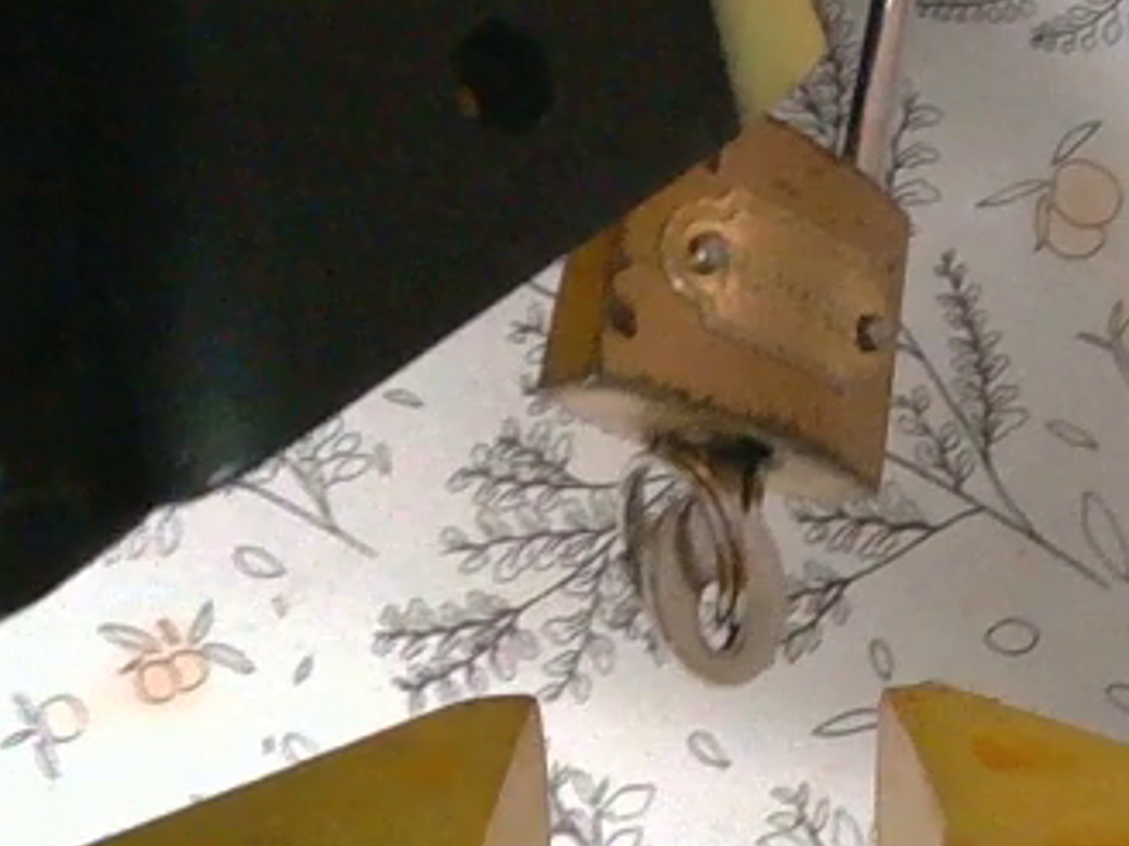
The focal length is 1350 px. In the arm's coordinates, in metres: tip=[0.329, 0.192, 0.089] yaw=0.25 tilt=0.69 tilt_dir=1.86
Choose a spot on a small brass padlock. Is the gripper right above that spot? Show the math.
Small brass padlock: pixel (738, 304)
Spot straight below the gripper: (727, 689)
Error right in the picture ≈ 0.003 m
Error up in the picture ≈ 0.032 m
Picture right, in the arm's axes = (cos(yaw), sin(yaw)) = (cos(0.25), sin(0.25)) = (0.969, 0.247)
Picture up, in the arm's axes = (-sin(yaw), cos(yaw)) = (-0.247, 0.969)
Move = error right × picture right + error up × picture up = 0.003 × (0.969, 0.247) + 0.032 × (-0.247, 0.969) = (-0.005, 0.032) m
New position = tip + move = (0.329, 0.192) + (-0.005, 0.032) = (0.324, 0.224) m
Distance to move = √((-0.005)² + 0.032²) = 0.032 m
Lined up (within 0.02 m)? 0.032 ≥ 0.02, so no
